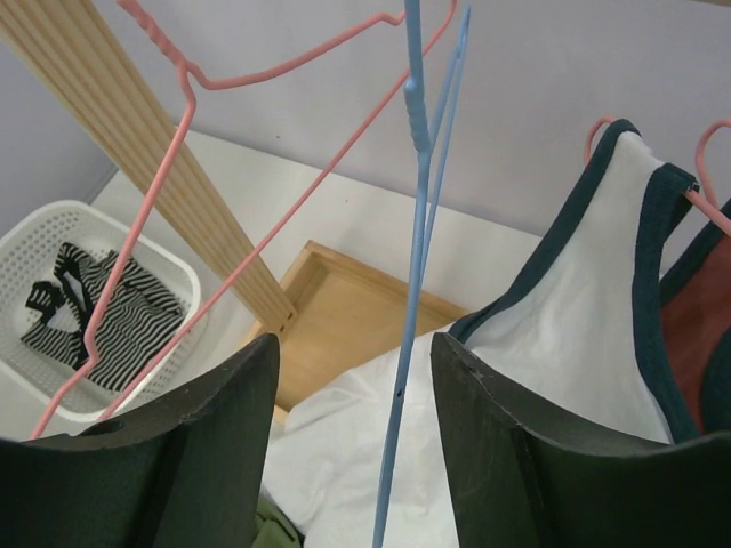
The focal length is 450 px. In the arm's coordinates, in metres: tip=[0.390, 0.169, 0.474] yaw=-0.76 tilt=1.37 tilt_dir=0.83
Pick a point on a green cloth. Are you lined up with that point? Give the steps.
Green cloth: pixel (275, 531)
Where the gripper would land, going straight down: (392, 470)
Offset right in the image ~ -0.127 m
Offset up in the image ~ -0.065 m
Image right, in the arm's axes = (cos(yaw), sin(yaw)) = (cos(-0.76), sin(-0.76)) = (0.725, -0.689)
Image up, in the arm's axes = (-sin(yaw), cos(yaw)) = (0.689, 0.725)
Move = offset right * image right + offset up * image up = -0.127 * (0.725, -0.689) + (-0.065) * (0.689, 0.725) = (-0.137, 0.040) m
Goal = tip + move = (0.390, 0.169) + (-0.137, 0.040) = (0.253, 0.209) m
Distance to move = sqrt((-0.137)**2 + 0.040**2) = 0.143 m
Lined up (within 0.02 m)? 0.143 >= 0.02, so no
